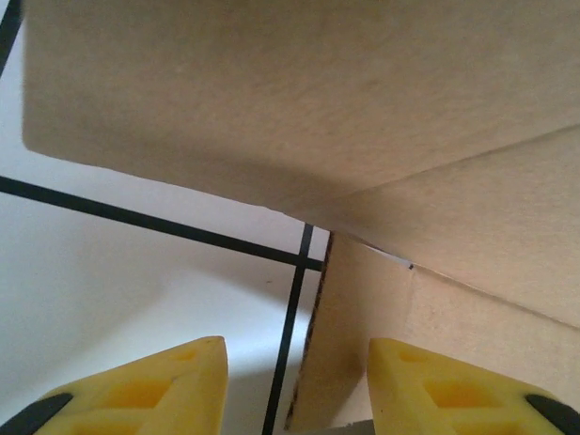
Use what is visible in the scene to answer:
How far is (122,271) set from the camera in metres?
0.106

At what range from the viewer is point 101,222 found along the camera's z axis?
0.104 m

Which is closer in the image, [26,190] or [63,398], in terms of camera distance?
[63,398]

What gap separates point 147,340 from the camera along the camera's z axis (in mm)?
108

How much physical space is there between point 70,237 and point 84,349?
0.101 ft

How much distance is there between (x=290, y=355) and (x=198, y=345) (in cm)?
5.2

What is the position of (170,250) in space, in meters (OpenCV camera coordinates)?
(-0.036, 0.010, 0.113)

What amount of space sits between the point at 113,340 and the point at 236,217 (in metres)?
0.051

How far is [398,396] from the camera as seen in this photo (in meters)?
0.069

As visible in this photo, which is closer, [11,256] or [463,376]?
[463,376]

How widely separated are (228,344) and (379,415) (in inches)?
2.12

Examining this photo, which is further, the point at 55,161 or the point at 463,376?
the point at 55,161

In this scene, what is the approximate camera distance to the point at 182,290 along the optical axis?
11.4 centimetres

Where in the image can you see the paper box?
(274,86)

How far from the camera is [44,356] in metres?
0.096

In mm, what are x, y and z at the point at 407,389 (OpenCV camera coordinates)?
(21, 31, 66)

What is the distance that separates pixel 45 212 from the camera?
98mm

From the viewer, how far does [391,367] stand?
74mm
